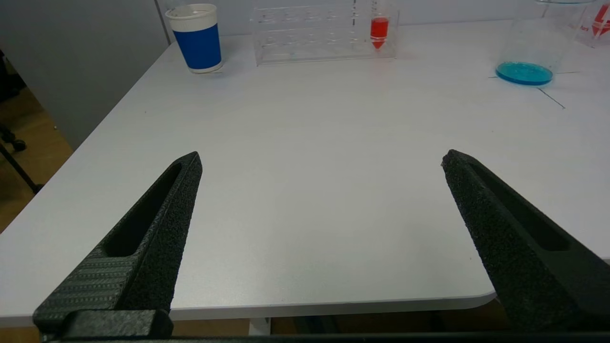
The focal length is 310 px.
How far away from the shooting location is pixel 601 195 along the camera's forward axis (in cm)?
26.7

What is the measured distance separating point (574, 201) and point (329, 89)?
0.302 metres

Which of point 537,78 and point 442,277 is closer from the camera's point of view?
point 442,277

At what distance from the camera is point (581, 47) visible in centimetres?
49.9

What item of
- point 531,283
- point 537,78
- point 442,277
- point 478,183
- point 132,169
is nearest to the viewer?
point 531,283

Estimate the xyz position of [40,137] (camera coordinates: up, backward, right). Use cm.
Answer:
(19.2, -186.4, -160.3)

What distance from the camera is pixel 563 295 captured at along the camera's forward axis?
0.210ft

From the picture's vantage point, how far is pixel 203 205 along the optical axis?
28.8cm

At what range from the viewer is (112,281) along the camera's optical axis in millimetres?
67

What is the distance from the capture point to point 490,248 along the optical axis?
0.298 ft

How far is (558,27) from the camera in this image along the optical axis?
15.41 inches

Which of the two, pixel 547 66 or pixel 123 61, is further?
pixel 123 61

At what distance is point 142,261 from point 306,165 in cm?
25.3

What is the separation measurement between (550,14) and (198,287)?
0.506m

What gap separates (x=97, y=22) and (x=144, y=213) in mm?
814

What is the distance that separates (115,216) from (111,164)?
0.086 m

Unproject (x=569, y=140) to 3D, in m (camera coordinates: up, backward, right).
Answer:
(0.030, -0.323, 0.284)

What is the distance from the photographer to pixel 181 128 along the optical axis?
0.390 meters

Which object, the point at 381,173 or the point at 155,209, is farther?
the point at 381,173

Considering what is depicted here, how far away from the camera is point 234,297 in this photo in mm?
218

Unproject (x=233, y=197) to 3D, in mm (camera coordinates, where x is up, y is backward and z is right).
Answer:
(-27, -293, -65)

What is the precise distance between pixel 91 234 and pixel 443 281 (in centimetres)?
29.3

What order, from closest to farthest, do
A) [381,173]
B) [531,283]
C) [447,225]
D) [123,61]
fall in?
1. [531,283]
2. [447,225]
3. [381,173]
4. [123,61]
